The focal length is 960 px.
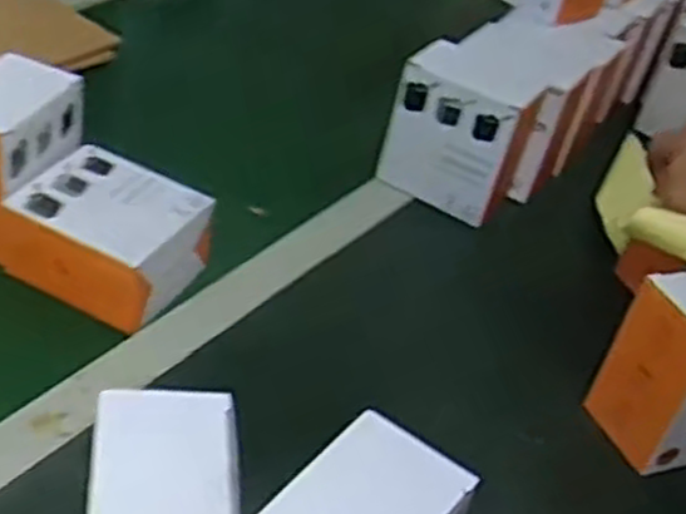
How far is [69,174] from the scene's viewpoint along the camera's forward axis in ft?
2.16

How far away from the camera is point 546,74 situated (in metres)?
0.78

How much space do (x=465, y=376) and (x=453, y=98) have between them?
21.3cm

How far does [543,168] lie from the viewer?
2.749 feet

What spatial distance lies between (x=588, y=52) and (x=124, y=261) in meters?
0.43

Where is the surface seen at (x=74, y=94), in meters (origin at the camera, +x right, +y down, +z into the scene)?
(-0.190, -0.116, 0.667)

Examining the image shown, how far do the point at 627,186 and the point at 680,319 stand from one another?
288mm

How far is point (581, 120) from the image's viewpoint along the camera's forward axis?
2.852 ft

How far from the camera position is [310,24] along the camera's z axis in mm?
1354

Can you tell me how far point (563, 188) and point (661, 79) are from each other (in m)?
0.20

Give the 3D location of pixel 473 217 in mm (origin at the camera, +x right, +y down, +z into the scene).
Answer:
(105, -32, 801)

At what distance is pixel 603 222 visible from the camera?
0.83 metres

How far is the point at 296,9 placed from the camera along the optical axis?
4.227ft

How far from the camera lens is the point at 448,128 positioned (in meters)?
0.77

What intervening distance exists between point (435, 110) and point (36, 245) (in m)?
0.33

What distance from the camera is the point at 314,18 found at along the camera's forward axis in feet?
4.48

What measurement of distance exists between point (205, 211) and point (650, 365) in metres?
0.30

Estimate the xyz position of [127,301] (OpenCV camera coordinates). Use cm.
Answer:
(-14.2, 2.9, 61.9)
